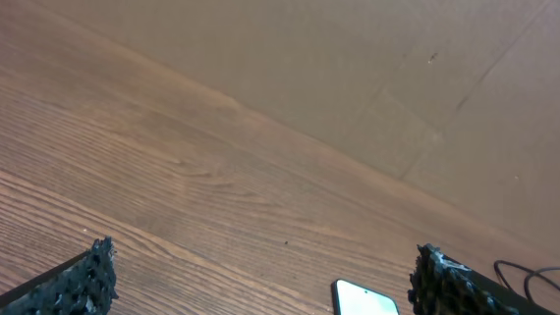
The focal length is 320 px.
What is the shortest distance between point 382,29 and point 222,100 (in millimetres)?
305

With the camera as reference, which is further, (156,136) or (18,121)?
(156,136)

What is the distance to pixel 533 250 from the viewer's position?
2.278 ft

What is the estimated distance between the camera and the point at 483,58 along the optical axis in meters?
0.56

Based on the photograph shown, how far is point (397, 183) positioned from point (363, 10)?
1.099ft

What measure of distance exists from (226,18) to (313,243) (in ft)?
1.33

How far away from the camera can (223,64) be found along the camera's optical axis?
585mm

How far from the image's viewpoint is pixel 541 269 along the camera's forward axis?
24.86 inches

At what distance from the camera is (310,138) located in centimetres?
63.0

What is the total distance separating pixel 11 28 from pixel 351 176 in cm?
58.0

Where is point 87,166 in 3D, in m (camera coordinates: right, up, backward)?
(-0.194, -0.009, -0.313)

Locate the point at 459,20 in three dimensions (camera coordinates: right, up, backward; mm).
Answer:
(297, 228, -532)

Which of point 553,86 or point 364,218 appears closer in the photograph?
point 364,218

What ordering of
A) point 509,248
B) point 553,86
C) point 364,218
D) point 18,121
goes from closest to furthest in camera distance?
point 18,121 → point 364,218 → point 553,86 → point 509,248

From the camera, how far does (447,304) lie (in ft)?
0.28

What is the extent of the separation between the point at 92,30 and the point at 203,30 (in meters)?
0.21

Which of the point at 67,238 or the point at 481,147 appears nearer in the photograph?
the point at 67,238

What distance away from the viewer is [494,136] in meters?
0.62

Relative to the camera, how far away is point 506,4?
518 millimetres

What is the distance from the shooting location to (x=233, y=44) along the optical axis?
0.57m

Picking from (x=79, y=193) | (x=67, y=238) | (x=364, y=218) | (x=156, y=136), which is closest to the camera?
(x=67, y=238)

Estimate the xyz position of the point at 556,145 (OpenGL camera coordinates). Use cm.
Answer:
(52.7, 2.3, -62.3)
